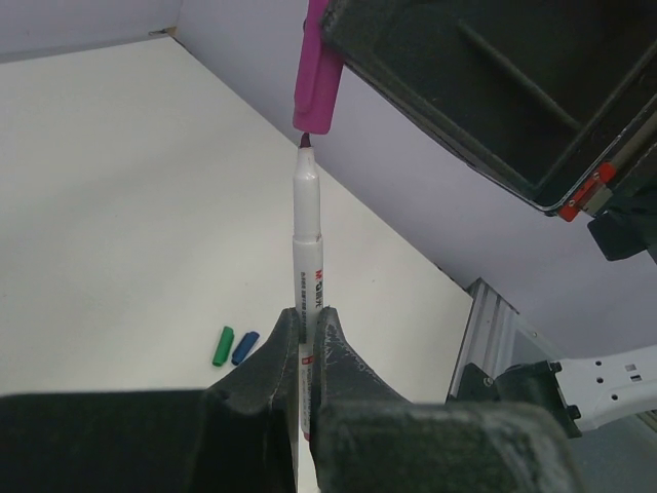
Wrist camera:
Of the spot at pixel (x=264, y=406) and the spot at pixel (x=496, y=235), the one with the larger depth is the spot at pixel (x=496, y=235).
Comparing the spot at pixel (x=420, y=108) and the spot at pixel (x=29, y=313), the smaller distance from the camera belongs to the spot at pixel (x=420, y=108).
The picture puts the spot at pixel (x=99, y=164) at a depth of 18.5 inches.
